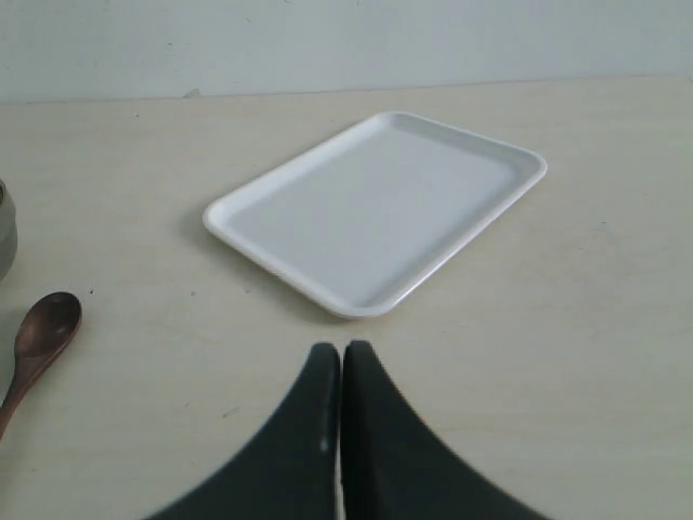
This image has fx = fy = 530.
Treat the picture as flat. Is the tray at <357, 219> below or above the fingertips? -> The tray at <357, 219> appears above the fingertips in the picture.
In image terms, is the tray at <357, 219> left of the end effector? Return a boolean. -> False
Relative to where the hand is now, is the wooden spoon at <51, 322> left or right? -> For the wooden spoon at <51, 322>, it's left.
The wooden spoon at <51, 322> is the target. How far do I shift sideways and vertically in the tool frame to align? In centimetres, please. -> Move 18.7 cm left and 10.2 cm down.
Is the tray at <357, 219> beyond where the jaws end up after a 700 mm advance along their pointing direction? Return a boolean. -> False
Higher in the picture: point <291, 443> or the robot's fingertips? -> The robot's fingertips are higher in the picture.
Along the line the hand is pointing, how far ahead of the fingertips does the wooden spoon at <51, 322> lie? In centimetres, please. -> Something like 20.8 cm.
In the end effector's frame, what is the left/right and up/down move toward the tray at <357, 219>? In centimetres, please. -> Go 1.5 cm right and 6.6 cm down.
